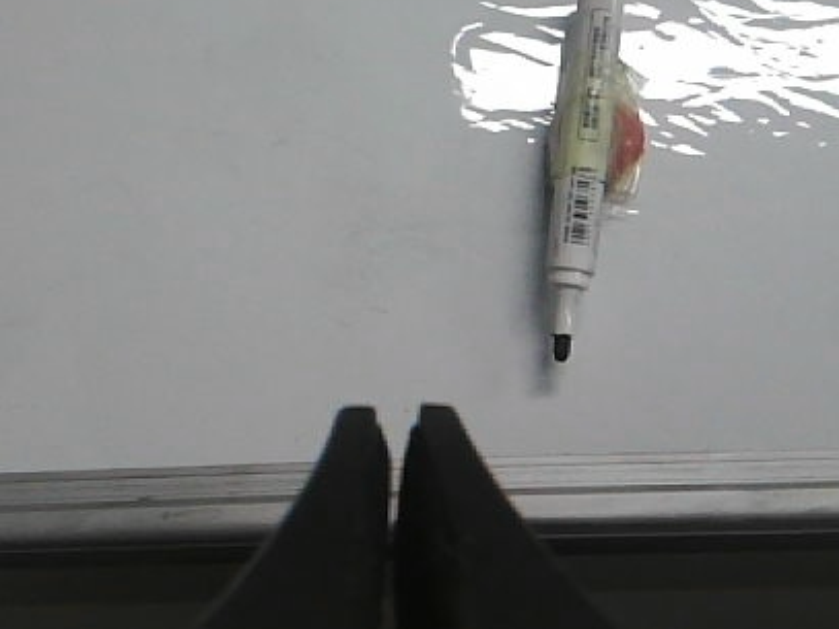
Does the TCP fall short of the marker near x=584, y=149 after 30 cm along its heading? No
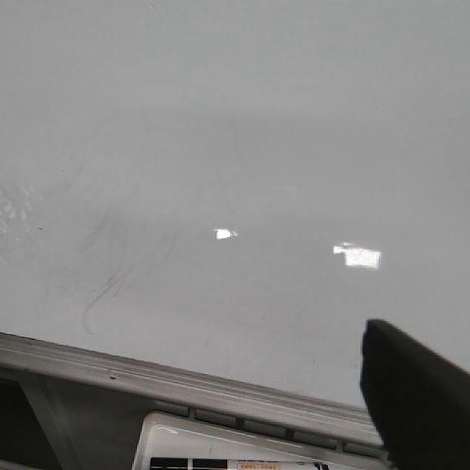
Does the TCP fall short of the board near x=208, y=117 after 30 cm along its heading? No
